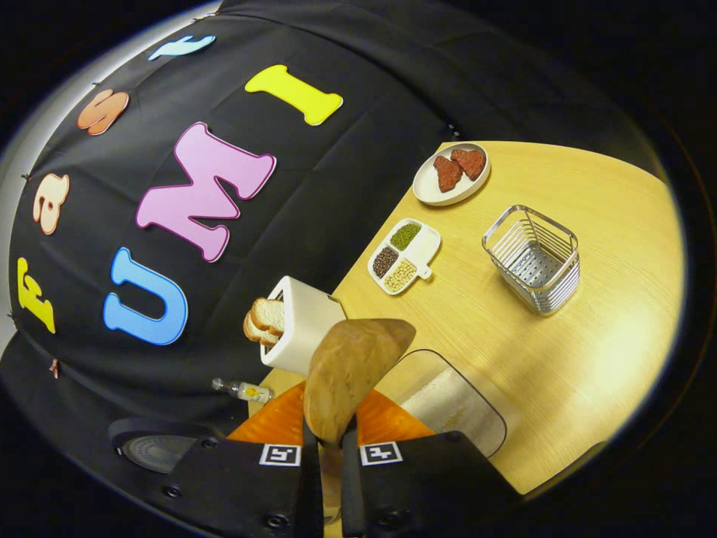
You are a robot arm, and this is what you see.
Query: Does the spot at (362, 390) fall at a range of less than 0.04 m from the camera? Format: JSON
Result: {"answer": false}
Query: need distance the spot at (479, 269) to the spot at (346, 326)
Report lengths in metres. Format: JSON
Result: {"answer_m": 0.337}
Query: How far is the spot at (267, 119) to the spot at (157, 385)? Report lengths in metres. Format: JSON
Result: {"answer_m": 1.173}
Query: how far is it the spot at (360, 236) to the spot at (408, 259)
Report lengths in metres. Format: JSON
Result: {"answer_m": 0.319}
